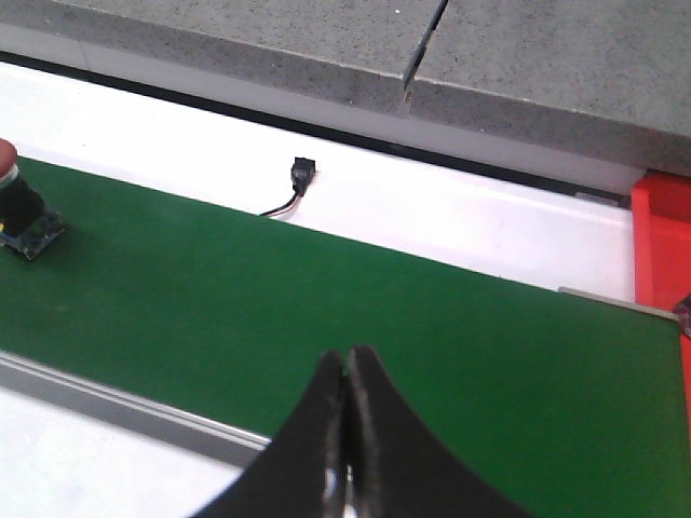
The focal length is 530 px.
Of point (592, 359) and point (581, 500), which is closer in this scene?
point (581, 500)

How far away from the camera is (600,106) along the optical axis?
0.437m

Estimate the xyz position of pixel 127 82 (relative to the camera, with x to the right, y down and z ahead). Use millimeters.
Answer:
(-236, -181, 590)

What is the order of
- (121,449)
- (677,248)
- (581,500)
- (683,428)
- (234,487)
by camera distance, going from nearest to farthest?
(234,487), (581,500), (683,428), (121,449), (677,248)

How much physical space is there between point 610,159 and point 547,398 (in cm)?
25.0

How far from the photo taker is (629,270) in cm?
45.0

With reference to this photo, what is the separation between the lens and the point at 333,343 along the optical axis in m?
0.324

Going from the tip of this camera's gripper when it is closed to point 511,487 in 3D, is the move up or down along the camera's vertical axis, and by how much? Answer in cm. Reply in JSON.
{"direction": "down", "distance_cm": 9.2}

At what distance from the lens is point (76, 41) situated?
1.853 feet

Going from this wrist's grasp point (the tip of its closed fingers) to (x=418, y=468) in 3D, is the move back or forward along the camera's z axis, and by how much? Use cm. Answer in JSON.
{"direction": "back", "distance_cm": 4.8}

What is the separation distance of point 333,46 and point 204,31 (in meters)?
0.120

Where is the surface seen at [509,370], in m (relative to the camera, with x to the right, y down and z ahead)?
(0.098, 0.073, 0.315)

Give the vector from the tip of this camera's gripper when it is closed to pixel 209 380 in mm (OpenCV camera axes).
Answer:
(-79, 45, 191)

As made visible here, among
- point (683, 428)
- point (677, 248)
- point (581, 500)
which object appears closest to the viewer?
point (581, 500)

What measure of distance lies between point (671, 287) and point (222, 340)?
359mm

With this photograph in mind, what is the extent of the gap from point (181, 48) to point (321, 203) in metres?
0.203

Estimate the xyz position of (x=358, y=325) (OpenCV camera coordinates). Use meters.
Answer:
(0.010, 0.050, 0.333)

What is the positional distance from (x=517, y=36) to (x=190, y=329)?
1.317ft

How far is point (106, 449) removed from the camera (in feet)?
1.141

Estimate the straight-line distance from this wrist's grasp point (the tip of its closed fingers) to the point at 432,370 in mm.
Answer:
209

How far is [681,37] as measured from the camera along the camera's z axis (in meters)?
0.513

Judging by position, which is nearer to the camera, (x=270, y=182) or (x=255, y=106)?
(x=270, y=182)

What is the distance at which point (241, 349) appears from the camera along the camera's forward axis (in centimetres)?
32.1

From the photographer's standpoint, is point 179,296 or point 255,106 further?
point 255,106

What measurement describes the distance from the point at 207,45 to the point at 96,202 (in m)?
0.198

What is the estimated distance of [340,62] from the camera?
469 millimetres

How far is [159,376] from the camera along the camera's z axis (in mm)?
308
